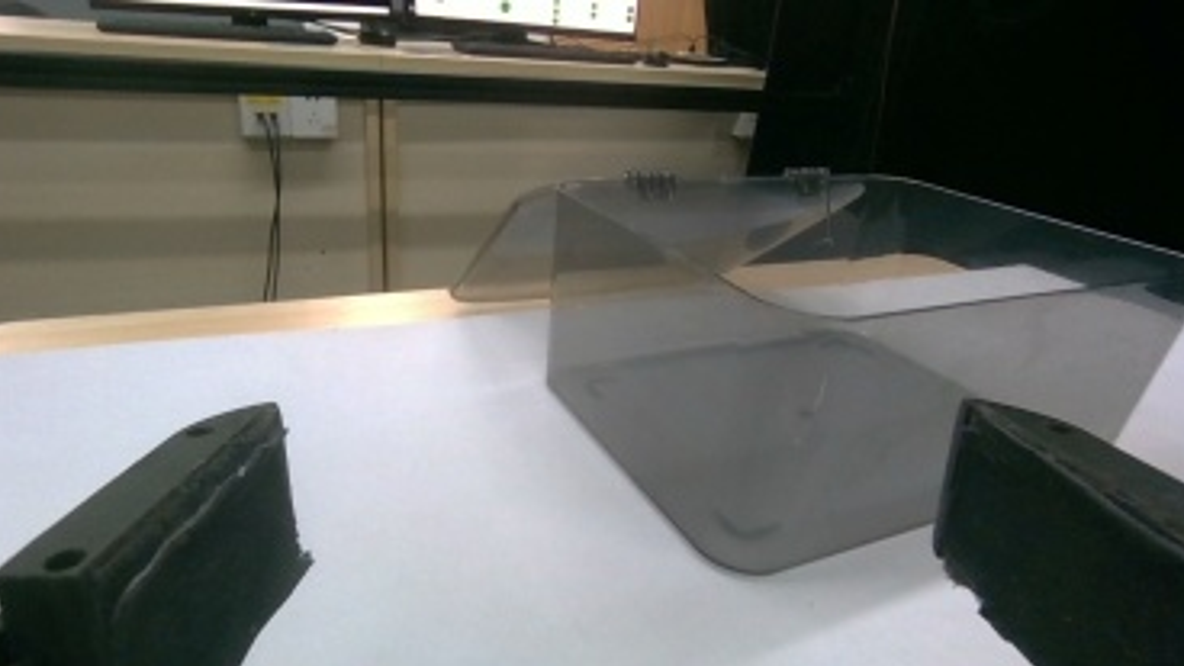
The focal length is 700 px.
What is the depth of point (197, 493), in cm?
7.2
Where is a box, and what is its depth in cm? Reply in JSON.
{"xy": [844, 371], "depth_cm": 20.8}
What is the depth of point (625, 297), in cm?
27.0
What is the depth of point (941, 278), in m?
0.383
